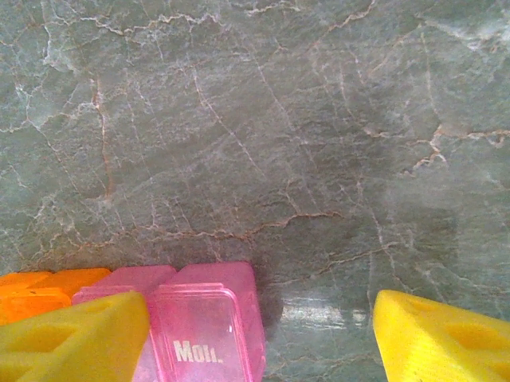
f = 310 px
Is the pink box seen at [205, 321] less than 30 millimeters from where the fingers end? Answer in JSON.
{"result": true}
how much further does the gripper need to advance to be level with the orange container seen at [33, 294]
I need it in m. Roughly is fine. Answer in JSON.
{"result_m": 0.01}
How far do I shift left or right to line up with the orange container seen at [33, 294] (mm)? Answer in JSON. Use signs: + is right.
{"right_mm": -77}
